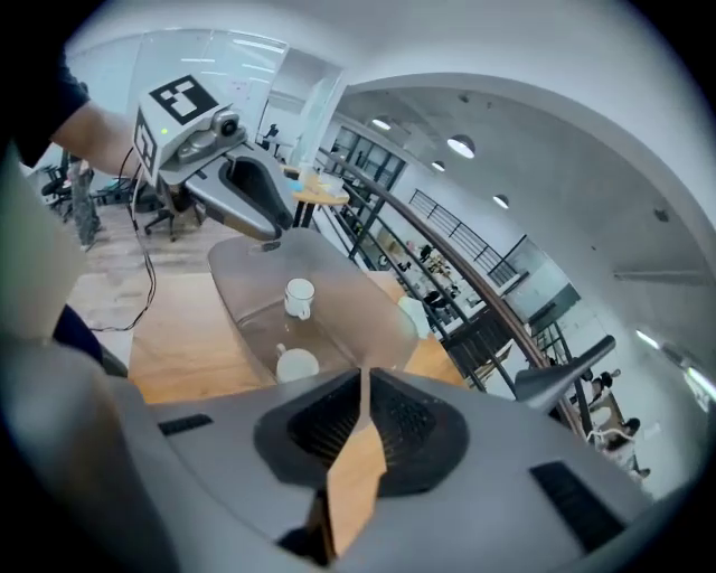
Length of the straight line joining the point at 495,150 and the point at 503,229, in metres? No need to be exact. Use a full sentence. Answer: distance from the point at 495,150 to the point at 503,229 is roughly 2.6 m
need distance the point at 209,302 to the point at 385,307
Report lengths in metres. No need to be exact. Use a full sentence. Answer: The 3D distance between the point at 209,302 and the point at 385,307 comes to 0.5 m.
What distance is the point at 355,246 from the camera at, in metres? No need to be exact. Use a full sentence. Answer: The z-distance from the camera to the point at 355,246 is 1.8 m.
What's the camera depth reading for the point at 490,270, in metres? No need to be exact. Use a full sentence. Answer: From the lens, the point at 490,270 is about 5.6 m away.
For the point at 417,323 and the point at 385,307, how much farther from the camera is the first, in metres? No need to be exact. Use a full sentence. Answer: The depth of the point at 417,323 exceeds that of the point at 385,307 by 0.3 m.
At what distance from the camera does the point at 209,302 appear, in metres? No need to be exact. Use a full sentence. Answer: The range from the camera to the point at 209,302 is 0.4 m.
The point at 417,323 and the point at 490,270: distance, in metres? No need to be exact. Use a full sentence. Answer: Taking depth into account, the point at 417,323 and the point at 490,270 are 6.9 m apart.
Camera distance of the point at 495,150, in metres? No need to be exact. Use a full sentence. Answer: Along the camera's viewing axis, the point at 495,150 is 3.1 m out.
